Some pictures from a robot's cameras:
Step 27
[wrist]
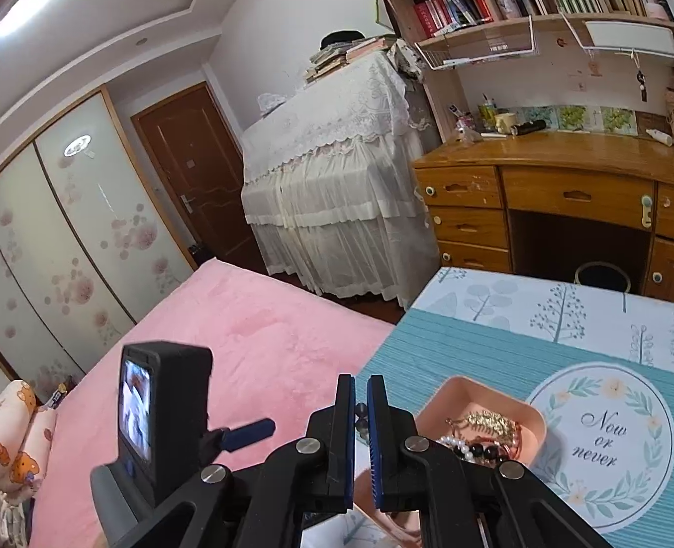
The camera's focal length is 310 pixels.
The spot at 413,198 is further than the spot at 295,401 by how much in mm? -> approximately 616 millimeters
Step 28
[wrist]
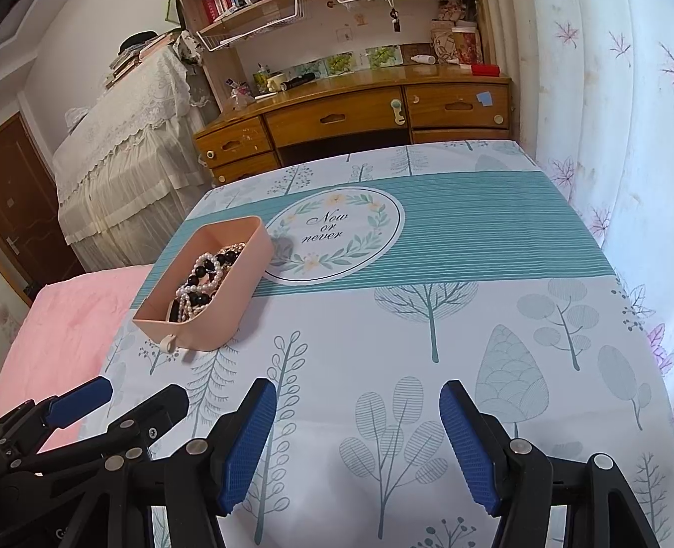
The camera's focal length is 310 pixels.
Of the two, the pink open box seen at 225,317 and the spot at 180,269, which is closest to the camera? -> the pink open box seen at 225,317
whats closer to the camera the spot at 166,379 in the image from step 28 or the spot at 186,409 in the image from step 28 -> the spot at 186,409 in the image from step 28
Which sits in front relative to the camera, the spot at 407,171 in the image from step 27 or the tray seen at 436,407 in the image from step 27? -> the tray seen at 436,407 in the image from step 27
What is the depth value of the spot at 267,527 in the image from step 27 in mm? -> approximately 46 millimeters
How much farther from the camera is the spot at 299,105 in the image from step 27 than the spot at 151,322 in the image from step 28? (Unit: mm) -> 1227 millimeters
